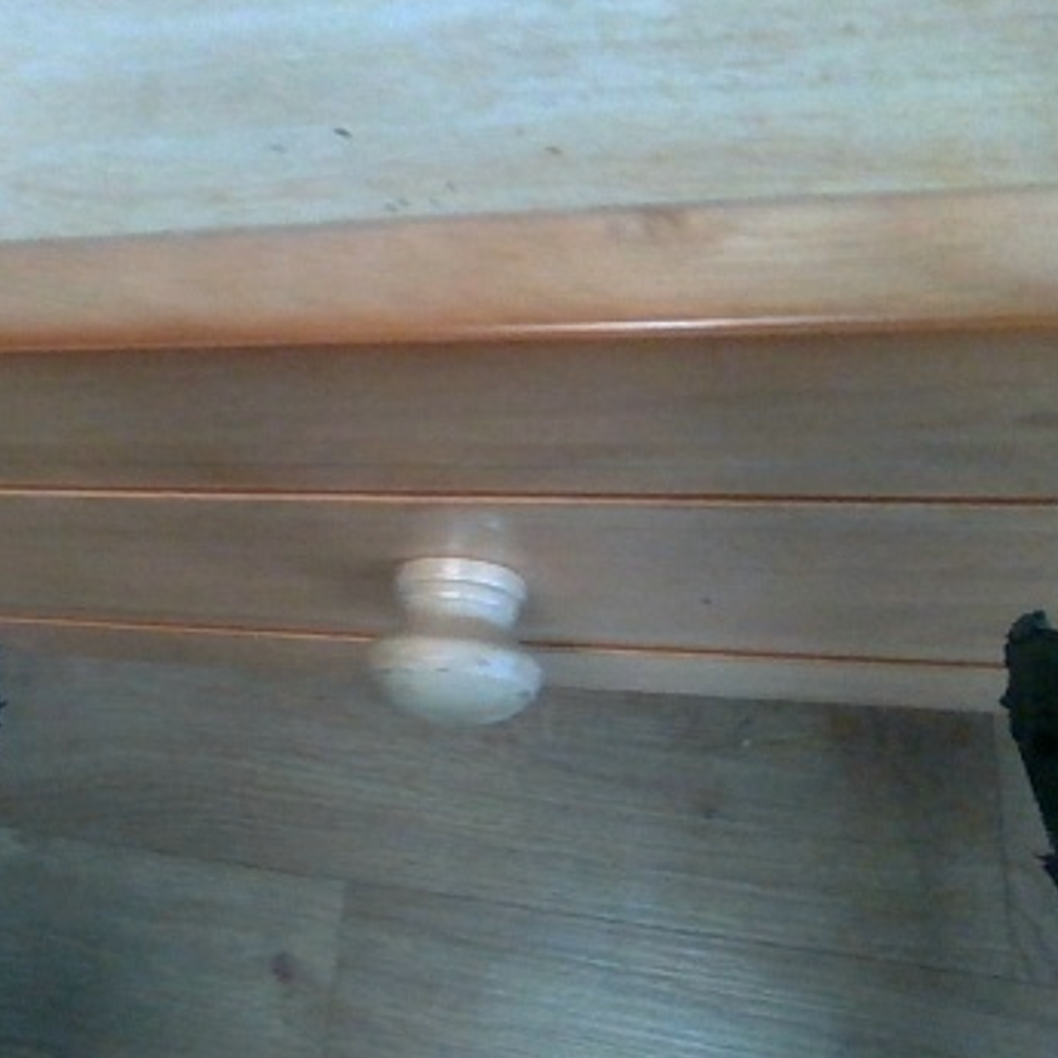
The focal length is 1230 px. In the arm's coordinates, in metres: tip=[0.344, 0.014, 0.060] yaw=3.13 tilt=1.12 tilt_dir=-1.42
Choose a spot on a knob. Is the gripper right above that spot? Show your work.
Knob: pixel (458, 642)
Going straight down, the gripper lands at: (747, 1041)
Error right in the picture ≈ -0.016 m
Error up in the picture ≈ 0.025 m
Picture right, in the arm's axes = (cos(yaw), sin(yaw)) = (cos(3.13), sin(3.13)) = (-1.000, 0.012)
Picture up, in the arm's axes = (-sin(yaw), cos(yaw)) = (-0.012, -1.000)
Move = error right * picture right + error up * picture up = -0.016 * (-1.000, 0.012) + 0.025 * (-0.012, -1.000) = (0.016, -0.025) m
Goal = tip + move = (0.344, 0.014) + (0.016, -0.025) = (0.360, -0.011) m
Length of the move = sqrt(0.016^2 + (-0.025)^2) = 0.030 m
Lined up (within 0.02 m)? 0.030 >= 0.02, so no
